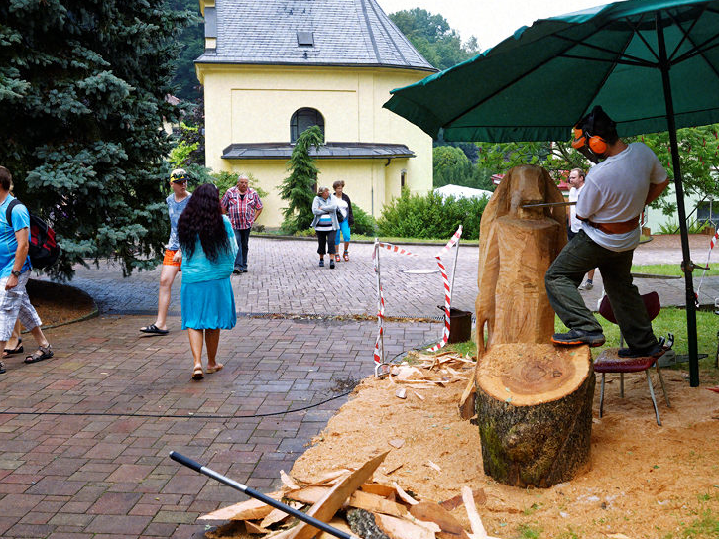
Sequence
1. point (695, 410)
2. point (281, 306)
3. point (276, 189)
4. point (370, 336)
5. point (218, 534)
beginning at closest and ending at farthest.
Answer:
point (218, 534) → point (695, 410) → point (370, 336) → point (281, 306) → point (276, 189)

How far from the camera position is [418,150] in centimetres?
3739

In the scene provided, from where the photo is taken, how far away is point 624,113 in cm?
814

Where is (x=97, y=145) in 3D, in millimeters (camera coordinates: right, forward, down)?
(-3503, 11017, -1679)

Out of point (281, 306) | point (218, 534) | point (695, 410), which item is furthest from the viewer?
point (281, 306)

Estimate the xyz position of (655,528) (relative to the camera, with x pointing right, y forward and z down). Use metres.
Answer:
(1.52, 4.14, 1.33)

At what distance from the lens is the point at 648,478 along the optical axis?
4.77 m

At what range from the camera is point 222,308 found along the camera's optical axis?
7.75 meters

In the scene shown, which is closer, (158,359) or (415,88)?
(415,88)

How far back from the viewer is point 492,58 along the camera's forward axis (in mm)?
5758

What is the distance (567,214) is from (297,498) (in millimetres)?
3122

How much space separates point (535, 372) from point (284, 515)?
68.9 inches

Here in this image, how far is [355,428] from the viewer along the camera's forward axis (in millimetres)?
6238

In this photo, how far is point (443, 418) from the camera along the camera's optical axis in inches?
252

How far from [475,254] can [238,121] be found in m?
17.7

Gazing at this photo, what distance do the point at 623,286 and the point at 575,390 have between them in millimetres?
1444

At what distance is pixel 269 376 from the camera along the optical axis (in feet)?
26.0

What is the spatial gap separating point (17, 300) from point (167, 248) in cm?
198

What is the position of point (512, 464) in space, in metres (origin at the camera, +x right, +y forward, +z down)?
(0.90, 4.79, 1.15)

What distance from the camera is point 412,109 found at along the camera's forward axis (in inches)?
267

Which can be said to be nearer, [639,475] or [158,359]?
[639,475]

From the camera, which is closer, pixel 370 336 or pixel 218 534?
pixel 218 534

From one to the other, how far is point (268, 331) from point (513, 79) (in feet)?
16.0
